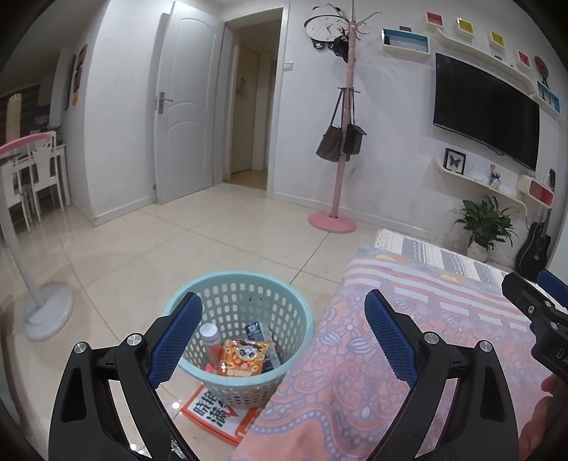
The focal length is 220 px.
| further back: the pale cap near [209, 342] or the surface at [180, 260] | The surface at [180, 260] |
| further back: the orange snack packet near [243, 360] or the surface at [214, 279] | The surface at [214, 279] |
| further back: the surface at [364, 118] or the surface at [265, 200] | The surface at [265, 200] |
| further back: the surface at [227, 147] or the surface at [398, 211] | The surface at [227, 147] |
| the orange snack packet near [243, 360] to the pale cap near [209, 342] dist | 0.09m |
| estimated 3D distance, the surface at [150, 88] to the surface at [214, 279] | 1.87m |
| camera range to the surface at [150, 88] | 1.29m |
